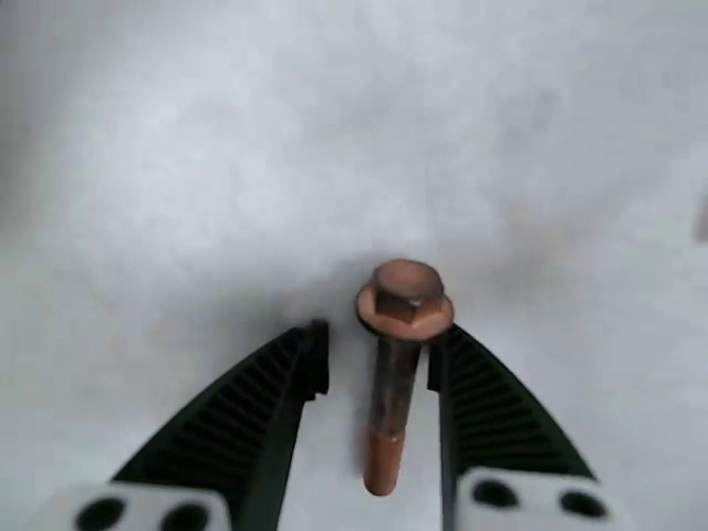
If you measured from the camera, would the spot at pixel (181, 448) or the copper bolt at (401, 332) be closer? The spot at pixel (181, 448)
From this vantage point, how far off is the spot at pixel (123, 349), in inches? Approx. 5.5 inches
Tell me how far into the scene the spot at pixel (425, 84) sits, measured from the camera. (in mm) Approx. 106 millimeters
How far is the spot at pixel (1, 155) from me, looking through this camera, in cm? Approx. 11.1 centimeters
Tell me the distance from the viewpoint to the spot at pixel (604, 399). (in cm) Approx. 15.4 centimeters
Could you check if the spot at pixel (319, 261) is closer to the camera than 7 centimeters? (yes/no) No
